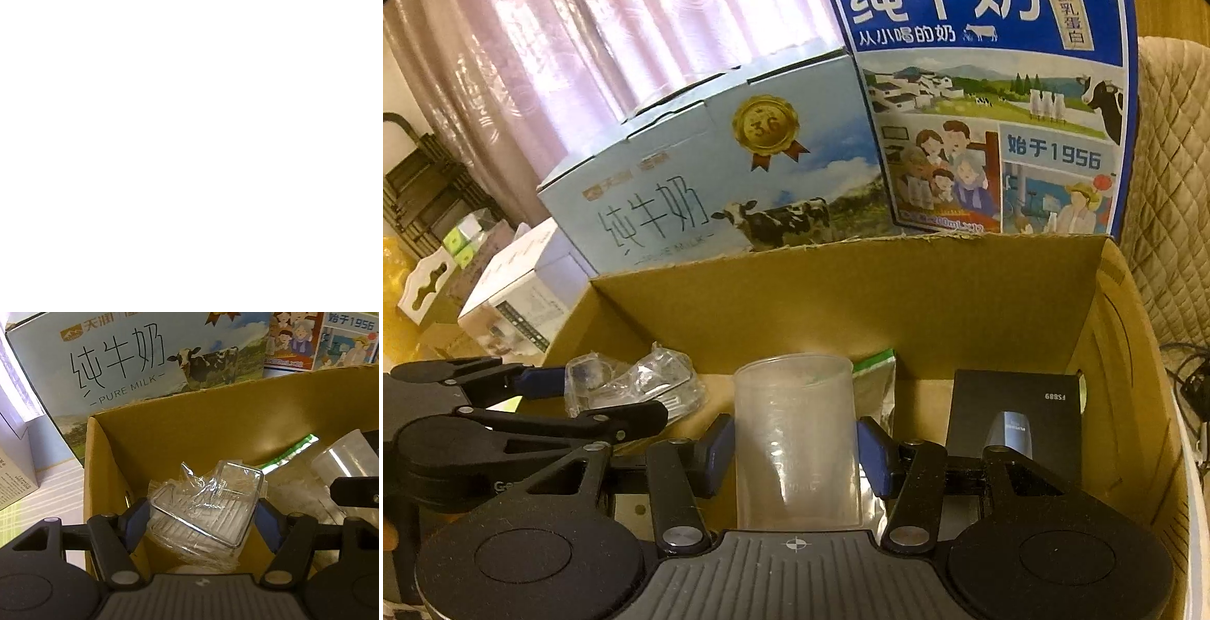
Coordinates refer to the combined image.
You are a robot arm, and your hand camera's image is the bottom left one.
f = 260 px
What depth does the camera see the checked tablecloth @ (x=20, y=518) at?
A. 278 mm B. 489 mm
A
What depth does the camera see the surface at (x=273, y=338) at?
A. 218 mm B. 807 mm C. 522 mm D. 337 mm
D
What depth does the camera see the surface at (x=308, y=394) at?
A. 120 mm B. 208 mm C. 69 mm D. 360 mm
B
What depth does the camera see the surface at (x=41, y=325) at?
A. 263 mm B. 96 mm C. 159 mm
C
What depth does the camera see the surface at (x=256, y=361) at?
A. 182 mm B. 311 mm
B
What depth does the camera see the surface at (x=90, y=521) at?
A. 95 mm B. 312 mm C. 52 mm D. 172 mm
A
